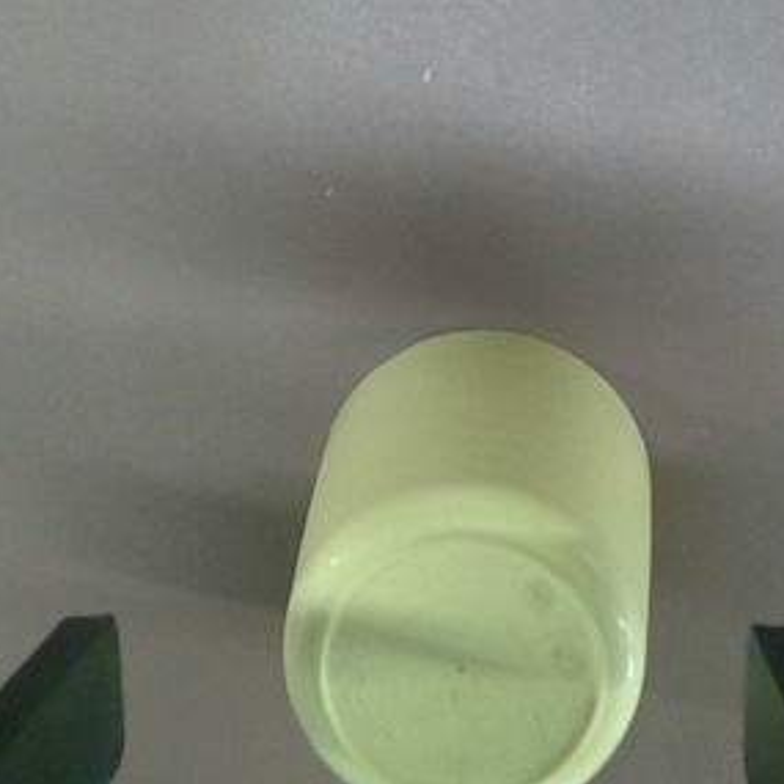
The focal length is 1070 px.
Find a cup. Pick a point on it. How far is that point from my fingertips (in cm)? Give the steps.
Where the fingertips would meet: pixel (443, 650), depth ~ 16.4 cm
Cup: pixel (471, 576), depth ~ 16.0 cm
Forward = object depth - fingertip depth = 16.0 - 16.4 = -0.4 cm
Right of the fingertips ~ 0.5 cm
Down from the fingertips ~ -1.3 cm
Distance = sqrt(forward**2 + right**2 + down**2) = sqrt((-0.4)**2 + 0.5**2 + (-1.3)**2) = 1.4 cm
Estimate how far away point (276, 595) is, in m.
0.246
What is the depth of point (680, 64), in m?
0.230
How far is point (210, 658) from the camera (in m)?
0.248
